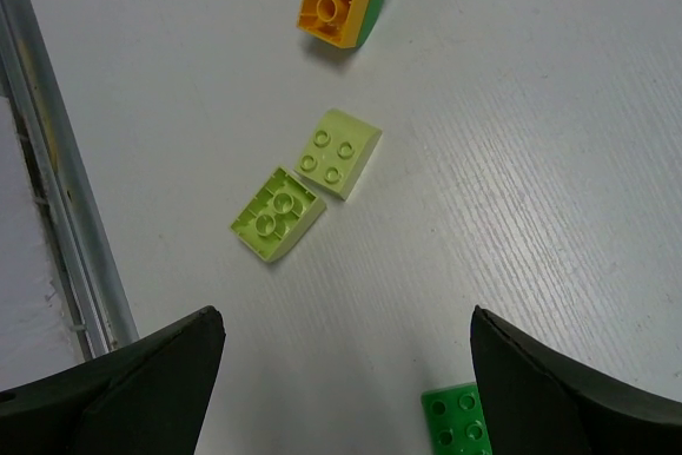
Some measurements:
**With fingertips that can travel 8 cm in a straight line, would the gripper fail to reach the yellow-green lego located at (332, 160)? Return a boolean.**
True

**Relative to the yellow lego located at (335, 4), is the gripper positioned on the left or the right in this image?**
Right.

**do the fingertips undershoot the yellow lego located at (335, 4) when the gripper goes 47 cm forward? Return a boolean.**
False

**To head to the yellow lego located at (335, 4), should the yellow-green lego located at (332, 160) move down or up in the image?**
Up.

